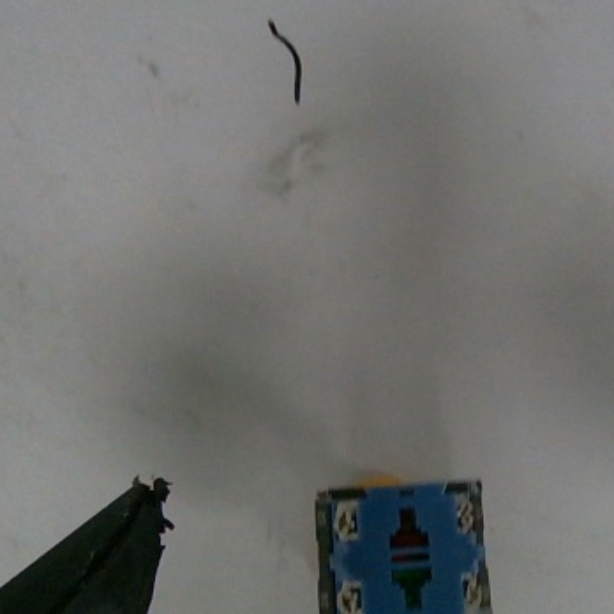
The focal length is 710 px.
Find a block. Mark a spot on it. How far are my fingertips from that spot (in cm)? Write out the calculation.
Where the fingertips would meet: pixel (439, 490), depth ~ 10.2 cm
Block: pixel (403, 565), depth ~ 13.9 cm
Ahead = object depth - fingertip depth = 13.9 - 10.2 = 3.7 cm
Right of the fingertips ~ -0.4 cm
Down from the fingertips ~ 2.3 cm
Straight-line distance = sqrt(ahead**2 + right**2 + down**2) = sqrt(3.7**2 + (-0.4)**2 + 2.3**2) = 4.4 cm
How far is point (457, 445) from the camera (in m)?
0.223
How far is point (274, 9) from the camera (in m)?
0.258
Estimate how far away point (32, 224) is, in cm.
23.0
